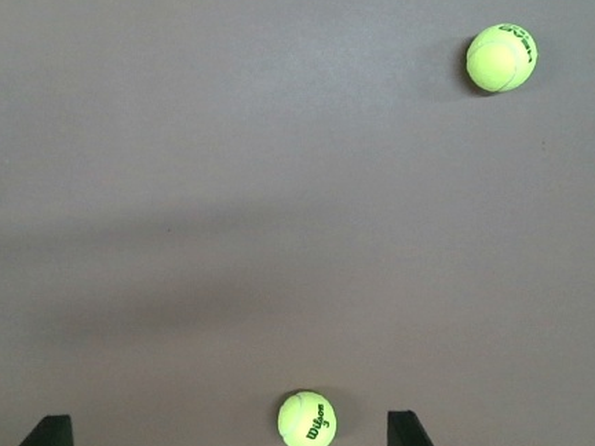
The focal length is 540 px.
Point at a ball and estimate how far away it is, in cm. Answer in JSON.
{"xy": [306, 421], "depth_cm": 60.0}
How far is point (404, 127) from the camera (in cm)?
59.1
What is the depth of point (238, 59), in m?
0.580
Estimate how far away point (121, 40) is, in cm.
57.8
